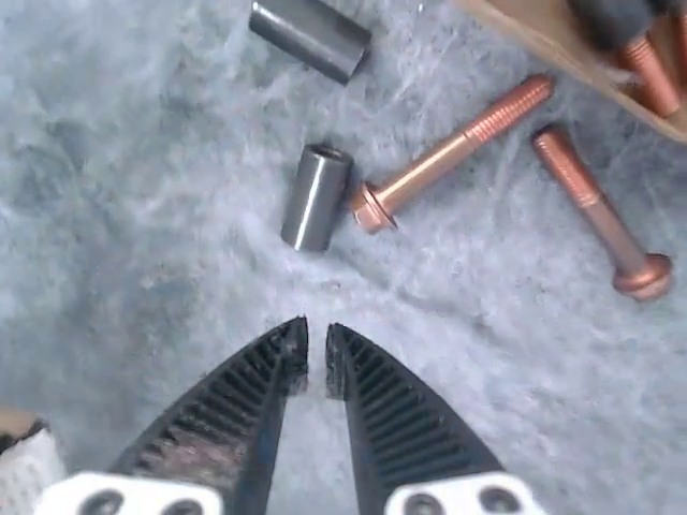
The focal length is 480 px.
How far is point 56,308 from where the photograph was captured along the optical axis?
199 millimetres

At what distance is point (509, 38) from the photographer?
160 millimetres

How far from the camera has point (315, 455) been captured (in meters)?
0.219

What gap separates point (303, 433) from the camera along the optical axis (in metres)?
0.215

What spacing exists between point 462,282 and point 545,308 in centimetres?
3.3

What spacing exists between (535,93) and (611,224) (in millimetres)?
54

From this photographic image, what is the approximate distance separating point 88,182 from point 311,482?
16.0cm

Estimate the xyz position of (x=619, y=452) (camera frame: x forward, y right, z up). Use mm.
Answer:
(211, 116, -84)

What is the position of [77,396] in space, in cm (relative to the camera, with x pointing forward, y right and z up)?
(20.8, -11.9, -5.9)

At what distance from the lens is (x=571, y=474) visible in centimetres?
21.6

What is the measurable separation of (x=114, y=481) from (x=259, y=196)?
0.394 feet

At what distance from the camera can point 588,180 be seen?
168mm

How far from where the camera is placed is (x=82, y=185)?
0.594 feet

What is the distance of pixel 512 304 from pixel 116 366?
16.7 cm

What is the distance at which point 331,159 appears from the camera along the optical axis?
6.64 inches

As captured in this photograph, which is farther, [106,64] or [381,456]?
[106,64]

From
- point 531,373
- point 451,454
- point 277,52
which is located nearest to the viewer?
point 451,454

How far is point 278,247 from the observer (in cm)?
18.7

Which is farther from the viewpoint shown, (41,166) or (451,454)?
(41,166)

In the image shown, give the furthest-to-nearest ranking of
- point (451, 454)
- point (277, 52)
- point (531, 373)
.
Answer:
point (531, 373) → point (277, 52) → point (451, 454)

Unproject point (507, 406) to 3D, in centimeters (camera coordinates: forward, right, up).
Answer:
(20.4, 6.4, -6.2)

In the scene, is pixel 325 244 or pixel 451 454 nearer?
pixel 451 454

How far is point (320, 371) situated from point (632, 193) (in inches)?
5.46
